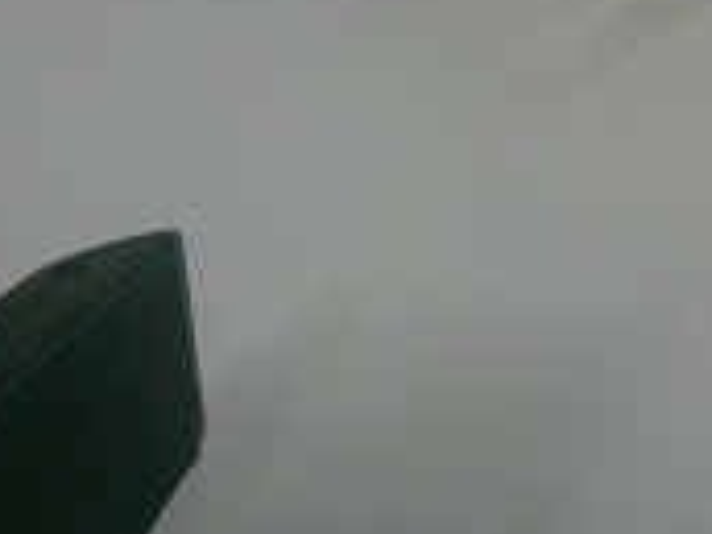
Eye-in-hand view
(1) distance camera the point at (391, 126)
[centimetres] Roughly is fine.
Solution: Estimated at 19 centimeters.
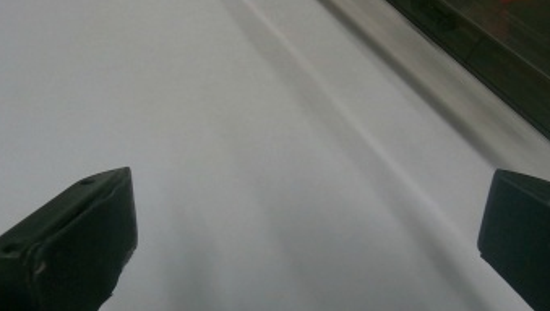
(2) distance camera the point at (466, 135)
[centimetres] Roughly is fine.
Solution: Estimated at 20 centimeters.
